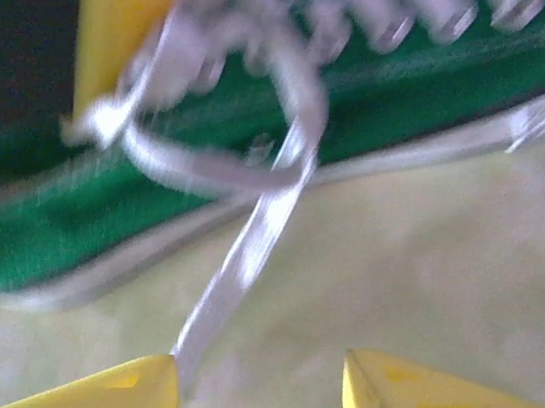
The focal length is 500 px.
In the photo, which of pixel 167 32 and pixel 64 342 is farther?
pixel 64 342

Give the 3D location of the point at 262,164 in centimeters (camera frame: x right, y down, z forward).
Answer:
(-0.3, -1.0, 13.1)

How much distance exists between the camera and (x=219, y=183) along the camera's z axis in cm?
11.6

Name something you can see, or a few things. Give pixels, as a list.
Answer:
- lace strand [248, 245]

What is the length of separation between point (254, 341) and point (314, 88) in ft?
0.269

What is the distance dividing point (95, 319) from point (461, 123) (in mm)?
133

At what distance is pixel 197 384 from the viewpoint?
0.518 ft

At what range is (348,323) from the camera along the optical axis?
152 millimetres

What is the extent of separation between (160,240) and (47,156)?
0.163 ft

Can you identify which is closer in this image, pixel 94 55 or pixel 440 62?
pixel 94 55

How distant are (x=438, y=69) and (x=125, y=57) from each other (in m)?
0.080

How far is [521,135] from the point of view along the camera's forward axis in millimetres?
138

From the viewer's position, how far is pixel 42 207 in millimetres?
137

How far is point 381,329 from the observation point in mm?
149

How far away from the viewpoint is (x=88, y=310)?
0.173 metres

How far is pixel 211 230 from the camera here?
16.9cm

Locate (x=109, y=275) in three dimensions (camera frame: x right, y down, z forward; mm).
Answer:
(-57, 25, 173)

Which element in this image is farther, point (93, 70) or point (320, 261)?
point (320, 261)
